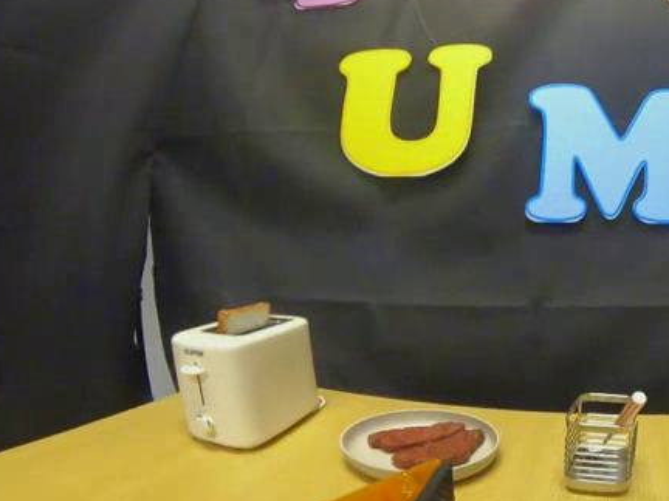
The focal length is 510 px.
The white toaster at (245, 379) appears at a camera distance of 64.9 centimetres.
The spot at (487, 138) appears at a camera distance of 87.4 centimetres.
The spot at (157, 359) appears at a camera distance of 130.6 centimetres.
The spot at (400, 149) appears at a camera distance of 95.9 centimetres.
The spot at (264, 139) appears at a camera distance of 112.6 centimetres.
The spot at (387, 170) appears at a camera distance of 96.8 centimetres.
